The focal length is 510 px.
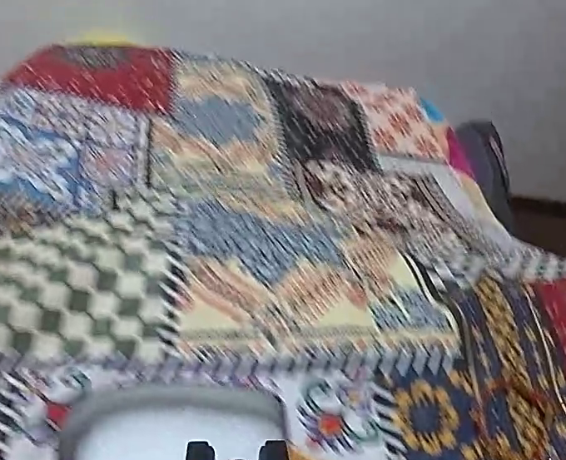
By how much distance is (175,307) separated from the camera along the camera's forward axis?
29.3 centimetres

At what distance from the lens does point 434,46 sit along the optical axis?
1560 mm

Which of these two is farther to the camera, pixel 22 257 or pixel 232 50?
pixel 232 50

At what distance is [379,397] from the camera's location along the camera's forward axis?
271 mm

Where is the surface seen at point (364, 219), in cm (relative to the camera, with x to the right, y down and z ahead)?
(9.8, -1.5, 61.3)

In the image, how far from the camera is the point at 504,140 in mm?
1806

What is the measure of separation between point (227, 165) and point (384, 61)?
3.646 feet

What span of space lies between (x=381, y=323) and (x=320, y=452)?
0.298 ft

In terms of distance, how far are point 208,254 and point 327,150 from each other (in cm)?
41.9

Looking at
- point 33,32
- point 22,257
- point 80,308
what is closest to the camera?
point 80,308

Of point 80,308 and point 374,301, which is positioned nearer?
point 80,308

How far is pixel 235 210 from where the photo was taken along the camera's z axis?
41.0 cm

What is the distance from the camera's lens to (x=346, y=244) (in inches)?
14.41

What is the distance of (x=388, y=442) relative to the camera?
0.822 ft

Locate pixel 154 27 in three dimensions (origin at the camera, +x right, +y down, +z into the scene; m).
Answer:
(-0.350, -0.595, 1.363)

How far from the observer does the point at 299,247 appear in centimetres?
34.7

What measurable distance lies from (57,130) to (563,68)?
179.6 centimetres

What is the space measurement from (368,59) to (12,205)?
1314 mm

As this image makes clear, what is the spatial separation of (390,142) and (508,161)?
1317mm

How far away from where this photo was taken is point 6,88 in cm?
59.4

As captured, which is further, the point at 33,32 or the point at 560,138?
the point at 560,138

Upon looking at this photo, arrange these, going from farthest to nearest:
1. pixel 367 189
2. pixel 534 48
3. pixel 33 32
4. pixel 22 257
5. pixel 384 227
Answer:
pixel 534 48, pixel 33 32, pixel 367 189, pixel 384 227, pixel 22 257

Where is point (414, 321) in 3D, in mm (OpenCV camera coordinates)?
(82, 54, 306)
